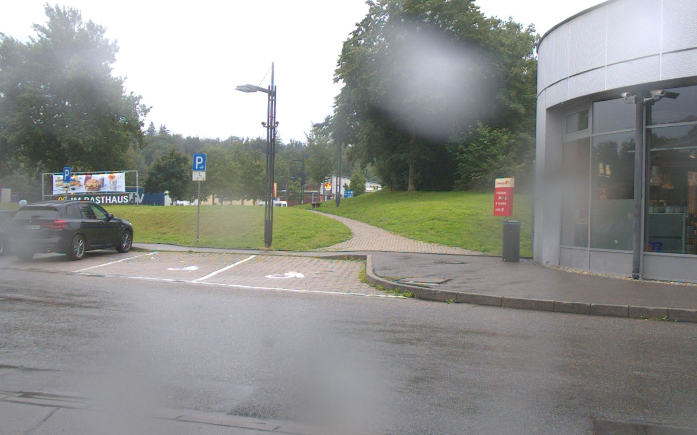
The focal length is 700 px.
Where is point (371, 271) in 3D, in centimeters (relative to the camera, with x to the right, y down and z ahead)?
(47, 107, 1447)

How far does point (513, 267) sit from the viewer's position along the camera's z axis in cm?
1580

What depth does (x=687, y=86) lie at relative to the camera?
13.9m

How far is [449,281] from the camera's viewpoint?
42.1ft

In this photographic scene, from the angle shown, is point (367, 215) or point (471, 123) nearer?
point (367, 215)

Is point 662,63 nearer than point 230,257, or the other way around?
point 662,63

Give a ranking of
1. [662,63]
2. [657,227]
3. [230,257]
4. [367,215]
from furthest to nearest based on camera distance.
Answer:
[367,215], [230,257], [657,227], [662,63]

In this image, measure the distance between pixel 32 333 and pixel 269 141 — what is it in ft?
50.2

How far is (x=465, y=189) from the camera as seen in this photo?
43.9m

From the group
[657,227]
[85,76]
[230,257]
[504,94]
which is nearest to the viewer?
[657,227]

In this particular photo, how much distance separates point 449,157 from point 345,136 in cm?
750

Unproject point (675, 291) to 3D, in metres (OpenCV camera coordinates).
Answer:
(5.36, 1.15, 11.64)

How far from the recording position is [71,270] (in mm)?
17270

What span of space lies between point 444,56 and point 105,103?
976 inches

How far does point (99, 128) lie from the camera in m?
51.1

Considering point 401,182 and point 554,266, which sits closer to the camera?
point 554,266

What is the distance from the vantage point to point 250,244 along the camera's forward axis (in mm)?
24321

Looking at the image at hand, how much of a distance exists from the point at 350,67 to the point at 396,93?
7.35 m

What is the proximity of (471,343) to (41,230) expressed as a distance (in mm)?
15008

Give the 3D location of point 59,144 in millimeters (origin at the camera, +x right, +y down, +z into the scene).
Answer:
(-24900, -5987, 59499)

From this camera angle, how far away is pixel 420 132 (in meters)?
47.4

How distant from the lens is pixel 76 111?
50.3m

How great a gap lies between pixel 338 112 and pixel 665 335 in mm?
36206
